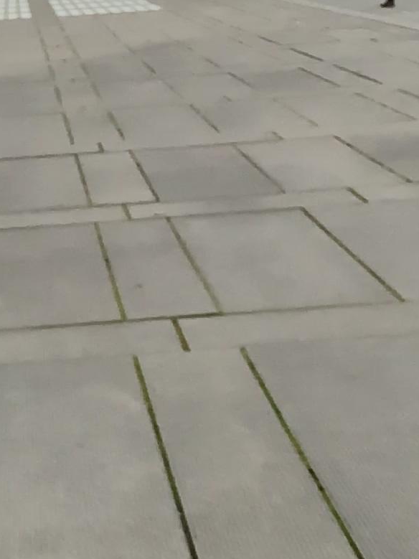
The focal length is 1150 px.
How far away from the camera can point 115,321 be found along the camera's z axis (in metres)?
4.61

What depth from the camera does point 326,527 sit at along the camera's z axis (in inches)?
119

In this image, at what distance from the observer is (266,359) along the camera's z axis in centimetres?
419

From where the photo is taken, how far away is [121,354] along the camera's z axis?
427 cm

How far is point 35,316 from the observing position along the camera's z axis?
15.4 ft

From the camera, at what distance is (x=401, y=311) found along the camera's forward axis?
4639mm
